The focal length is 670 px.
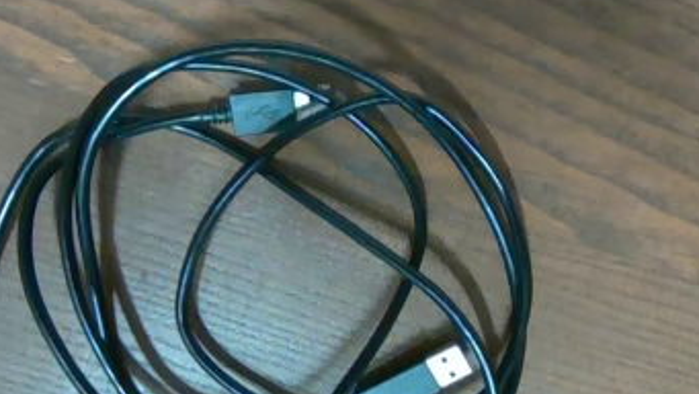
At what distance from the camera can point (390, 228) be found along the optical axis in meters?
0.230

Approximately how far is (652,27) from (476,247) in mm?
97

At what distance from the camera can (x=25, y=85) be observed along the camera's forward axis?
0.228 metres

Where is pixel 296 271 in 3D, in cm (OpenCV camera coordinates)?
(-1.8, 2.6, 22.9)

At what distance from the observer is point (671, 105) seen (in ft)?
0.762

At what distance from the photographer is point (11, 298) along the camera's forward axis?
22.7cm

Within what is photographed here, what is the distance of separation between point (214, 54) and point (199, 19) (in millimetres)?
19

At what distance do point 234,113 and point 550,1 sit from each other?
0.114 m

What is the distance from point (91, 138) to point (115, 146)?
0.054 feet

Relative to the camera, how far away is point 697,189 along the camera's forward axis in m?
0.232

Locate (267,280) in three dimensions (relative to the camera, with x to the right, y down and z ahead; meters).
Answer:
(-0.028, 0.029, 0.229)

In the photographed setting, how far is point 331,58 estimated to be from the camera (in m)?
0.217

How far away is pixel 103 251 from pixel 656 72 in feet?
0.658

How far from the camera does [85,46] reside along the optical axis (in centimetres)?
22.8

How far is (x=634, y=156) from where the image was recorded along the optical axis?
0.232m

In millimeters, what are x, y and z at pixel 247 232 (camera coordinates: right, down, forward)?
(-35, 13, 229)

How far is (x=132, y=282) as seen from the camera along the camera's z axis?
0.748ft

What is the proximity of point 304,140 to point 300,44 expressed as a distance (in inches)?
1.26
